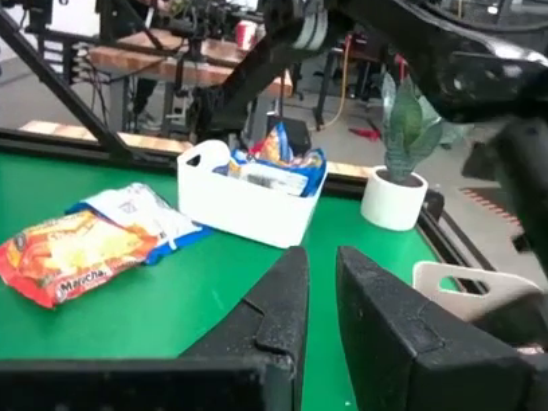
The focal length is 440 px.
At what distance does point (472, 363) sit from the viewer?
47 mm

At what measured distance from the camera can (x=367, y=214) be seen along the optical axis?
0.770 meters

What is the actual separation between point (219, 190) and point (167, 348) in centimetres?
22.8

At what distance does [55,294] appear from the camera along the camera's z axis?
17.17 inches

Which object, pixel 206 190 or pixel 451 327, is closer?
pixel 451 327

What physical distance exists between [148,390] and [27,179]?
794mm

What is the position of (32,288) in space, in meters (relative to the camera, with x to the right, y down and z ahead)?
(-0.239, 0.082, 0.446)

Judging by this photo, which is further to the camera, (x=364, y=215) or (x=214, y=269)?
(x=364, y=215)

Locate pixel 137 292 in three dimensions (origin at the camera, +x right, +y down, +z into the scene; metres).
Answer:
(-0.156, 0.099, 0.514)

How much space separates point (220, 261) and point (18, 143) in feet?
1.479

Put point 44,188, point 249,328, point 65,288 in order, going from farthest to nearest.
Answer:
point 44,188 → point 65,288 → point 249,328

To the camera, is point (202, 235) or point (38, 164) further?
point (38, 164)

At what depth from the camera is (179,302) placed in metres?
0.510

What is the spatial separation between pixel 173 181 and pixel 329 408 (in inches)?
18.88

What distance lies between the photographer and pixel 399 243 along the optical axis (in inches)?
28.59

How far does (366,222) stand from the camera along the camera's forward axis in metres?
0.790

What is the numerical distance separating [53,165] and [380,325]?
0.836 meters

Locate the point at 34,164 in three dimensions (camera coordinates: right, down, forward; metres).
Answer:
(-0.422, -0.073, 0.788)

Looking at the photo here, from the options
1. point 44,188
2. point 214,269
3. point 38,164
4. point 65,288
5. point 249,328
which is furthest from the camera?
point 38,164

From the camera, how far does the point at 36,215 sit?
24.72 inches

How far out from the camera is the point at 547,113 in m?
0.261

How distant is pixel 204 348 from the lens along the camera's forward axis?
62mm
